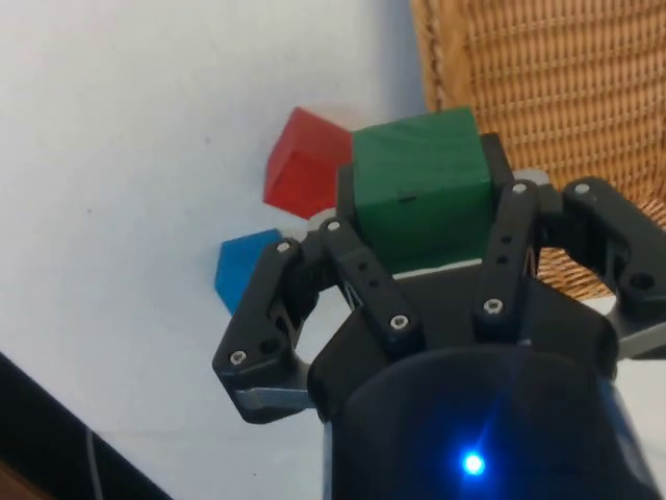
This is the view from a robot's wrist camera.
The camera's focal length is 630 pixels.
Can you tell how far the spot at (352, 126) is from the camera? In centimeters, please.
approx. 43.5 cm

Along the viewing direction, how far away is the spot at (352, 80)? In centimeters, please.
approx. 41.1 cm

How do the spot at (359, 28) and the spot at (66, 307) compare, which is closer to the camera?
the spot at (359, 28)

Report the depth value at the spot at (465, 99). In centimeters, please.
approx. 39.3 cm

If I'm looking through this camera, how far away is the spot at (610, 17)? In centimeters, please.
approx. 37.3 cm

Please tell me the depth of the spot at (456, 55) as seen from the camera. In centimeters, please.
approx. 35.9 cm

